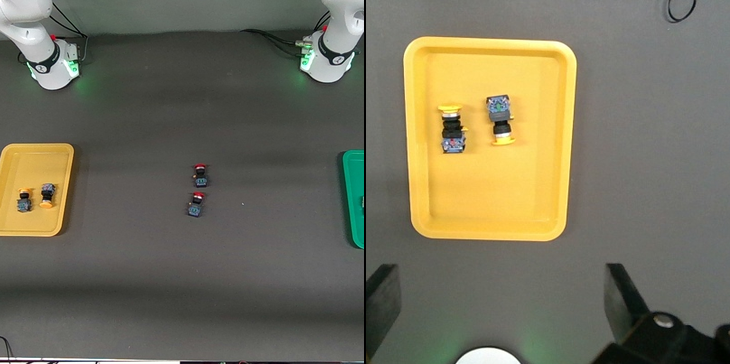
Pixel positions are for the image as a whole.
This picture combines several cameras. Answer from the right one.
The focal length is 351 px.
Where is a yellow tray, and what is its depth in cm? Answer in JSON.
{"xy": [490, 197], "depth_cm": 62.1}
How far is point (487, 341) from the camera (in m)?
0.696
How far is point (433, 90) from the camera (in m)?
0.573
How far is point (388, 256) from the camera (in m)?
0.650
